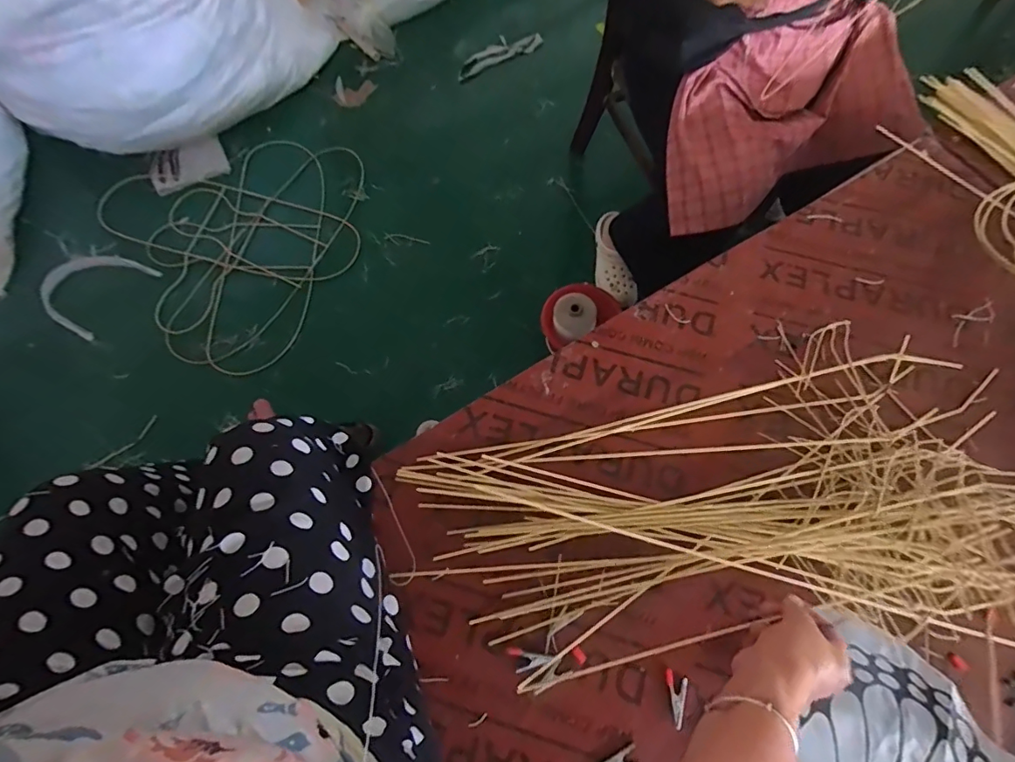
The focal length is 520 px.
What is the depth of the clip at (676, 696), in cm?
50.0
